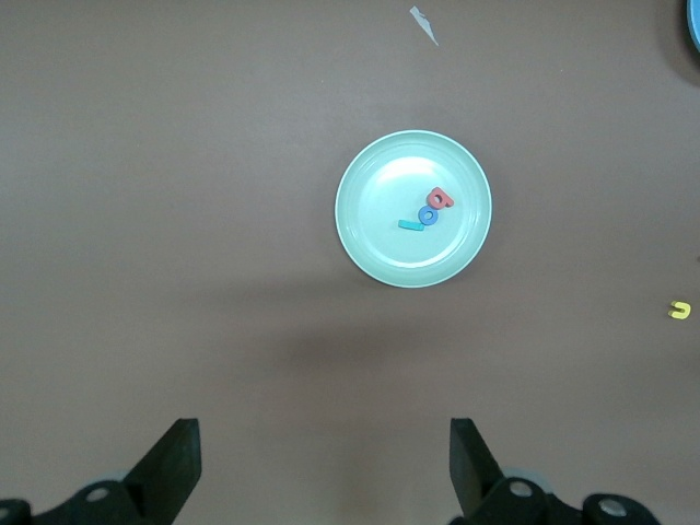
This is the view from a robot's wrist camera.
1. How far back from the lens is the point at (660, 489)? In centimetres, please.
approximately 64.0 centimetres
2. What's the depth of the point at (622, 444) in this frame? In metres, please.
approximately 0.626 metres
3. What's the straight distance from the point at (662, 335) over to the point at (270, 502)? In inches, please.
approximately 24.4 inches
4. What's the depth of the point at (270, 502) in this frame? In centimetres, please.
approximately 62.8 centimetres
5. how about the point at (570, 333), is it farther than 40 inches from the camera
no
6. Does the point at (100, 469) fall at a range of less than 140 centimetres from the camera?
yes
